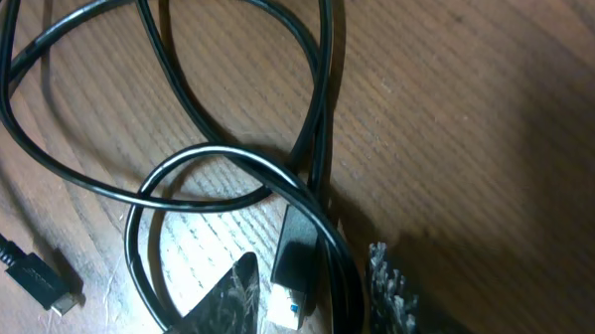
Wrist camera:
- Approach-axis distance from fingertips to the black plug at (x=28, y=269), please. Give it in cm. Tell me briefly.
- Roughly 2.1 centimetres.
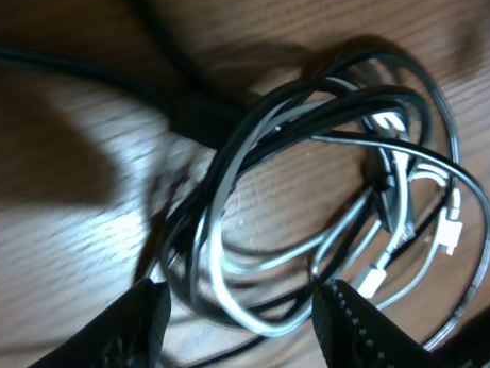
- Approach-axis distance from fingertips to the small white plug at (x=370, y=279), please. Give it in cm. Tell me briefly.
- Roughly 6.8 centimetres.
